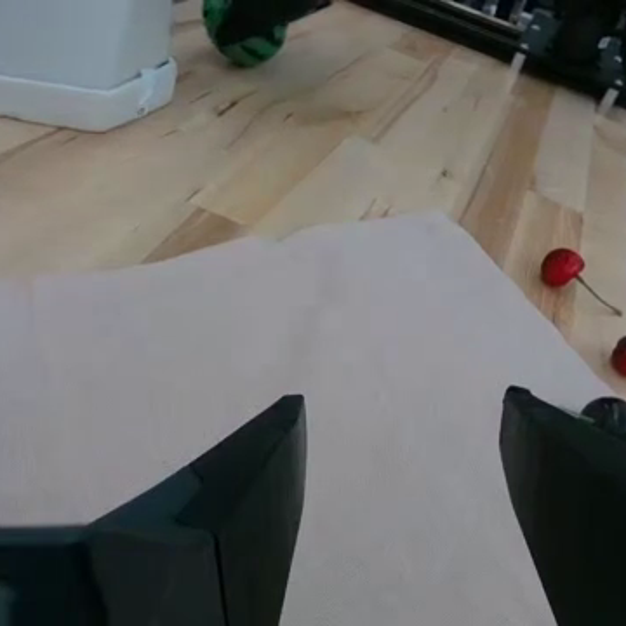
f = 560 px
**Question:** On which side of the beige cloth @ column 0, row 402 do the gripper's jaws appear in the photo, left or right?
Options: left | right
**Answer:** right

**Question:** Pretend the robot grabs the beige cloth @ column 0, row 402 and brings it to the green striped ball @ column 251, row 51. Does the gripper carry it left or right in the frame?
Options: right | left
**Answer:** right

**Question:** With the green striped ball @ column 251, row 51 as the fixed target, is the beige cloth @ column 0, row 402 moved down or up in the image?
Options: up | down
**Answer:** up

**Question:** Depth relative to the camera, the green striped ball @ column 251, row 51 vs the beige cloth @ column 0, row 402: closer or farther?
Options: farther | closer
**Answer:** farther

